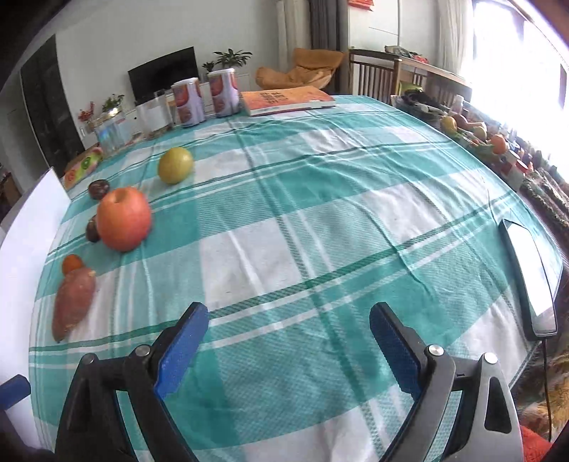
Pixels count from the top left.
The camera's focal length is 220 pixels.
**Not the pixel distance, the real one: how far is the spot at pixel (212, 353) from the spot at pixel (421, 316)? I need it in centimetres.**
approximately 15.2 cm

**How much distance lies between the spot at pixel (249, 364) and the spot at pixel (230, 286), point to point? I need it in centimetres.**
approximately 6.1 cm

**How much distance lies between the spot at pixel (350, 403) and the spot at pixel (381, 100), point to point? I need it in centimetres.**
approximately 220.2 cm

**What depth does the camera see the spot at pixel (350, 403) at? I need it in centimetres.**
approximately 10.4 cm

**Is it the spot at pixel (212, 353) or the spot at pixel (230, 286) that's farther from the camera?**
the spot at pixel (230, 286)

